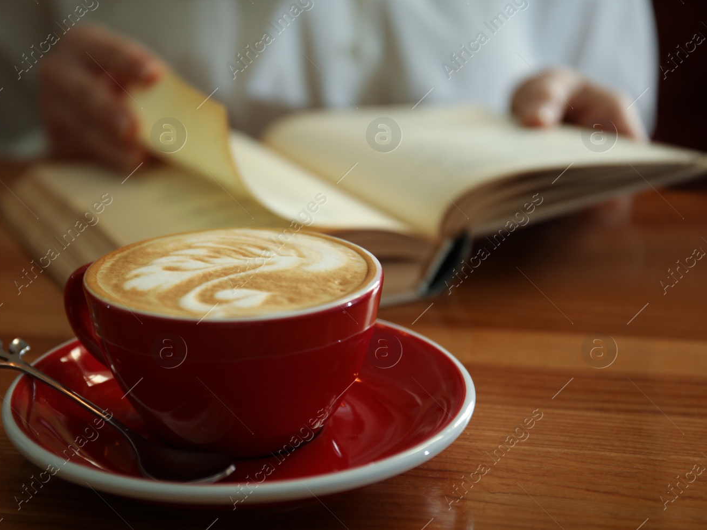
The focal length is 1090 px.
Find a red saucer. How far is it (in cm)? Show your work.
Position in the image: (332, 462)
Edge pixels: (12, 438), (470, 414)
Size in pixels = √((470 - 12)² + (438 - 414)²) = 459 px
Actual size ≈ 16.0 cm
Distance = focal length × actual size / size in pixels = 1090 × 16.0 / 459 = 38.0 cm
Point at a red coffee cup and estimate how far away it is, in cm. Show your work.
Position in the image: (232, 366)
Edge pixels: (79, 340), (358, 368)
Size in pixels = √((358 - 79)² + (368 - 340)²) = 280 px
Actual size ≈ 9.2 cm
Distance = focal length × actual size / size in pixels = 1090 × 9.2 / 280 = 35.8 cm
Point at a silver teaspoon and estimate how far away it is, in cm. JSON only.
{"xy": [143, 446], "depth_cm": 36.7}
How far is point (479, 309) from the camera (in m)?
0.532
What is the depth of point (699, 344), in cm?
48.6
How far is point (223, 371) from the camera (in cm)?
35.1
